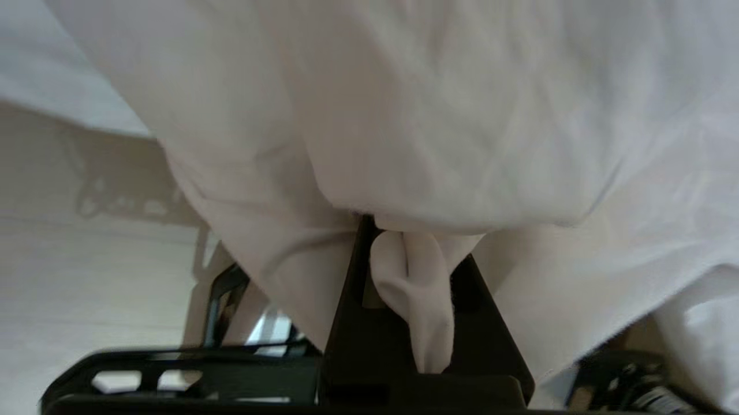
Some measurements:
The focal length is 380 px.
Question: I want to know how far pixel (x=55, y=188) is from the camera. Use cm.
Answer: 67.1 cm

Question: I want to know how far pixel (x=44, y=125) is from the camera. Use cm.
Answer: 65.3 cm

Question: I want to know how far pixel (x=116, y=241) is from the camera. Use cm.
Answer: 72.8 cm

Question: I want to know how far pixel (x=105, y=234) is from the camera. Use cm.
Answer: 71.7 cm

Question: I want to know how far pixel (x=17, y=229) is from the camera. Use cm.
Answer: 66.1 cm

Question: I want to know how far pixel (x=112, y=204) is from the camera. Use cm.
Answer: 71.2 cm

